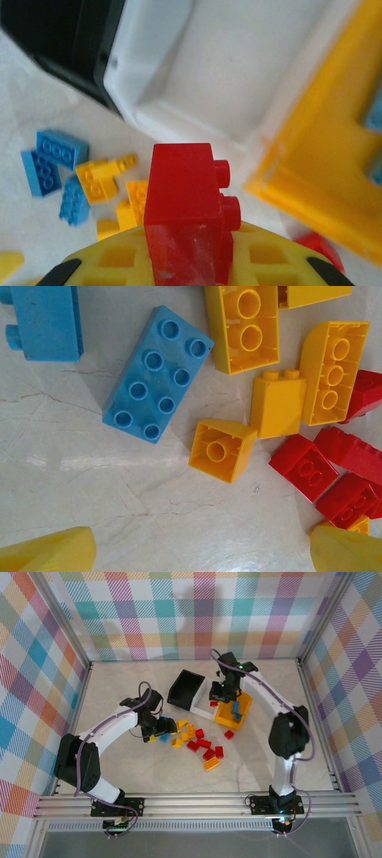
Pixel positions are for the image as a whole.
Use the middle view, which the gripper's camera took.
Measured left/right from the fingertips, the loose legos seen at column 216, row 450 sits 1 cm to the right.
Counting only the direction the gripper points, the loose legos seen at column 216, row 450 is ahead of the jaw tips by 8 cm.
